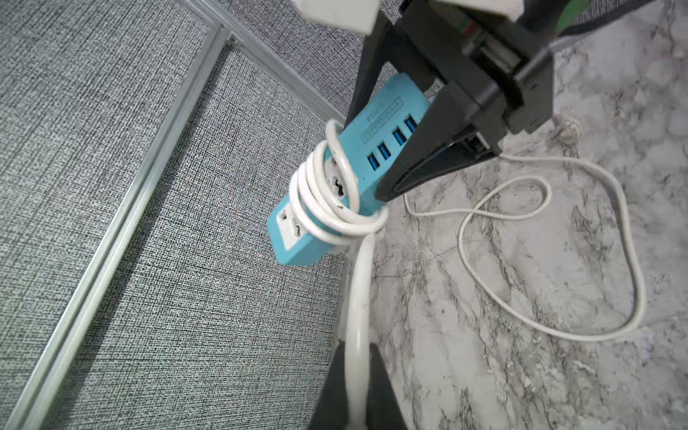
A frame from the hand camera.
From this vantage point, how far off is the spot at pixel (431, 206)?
526 millimetres or so.

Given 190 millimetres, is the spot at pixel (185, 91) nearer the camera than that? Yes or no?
no

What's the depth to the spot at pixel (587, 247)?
Approximately 330 millimetres.

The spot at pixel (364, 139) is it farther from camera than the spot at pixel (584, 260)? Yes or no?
no

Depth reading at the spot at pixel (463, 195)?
485 millimetres, roughly.

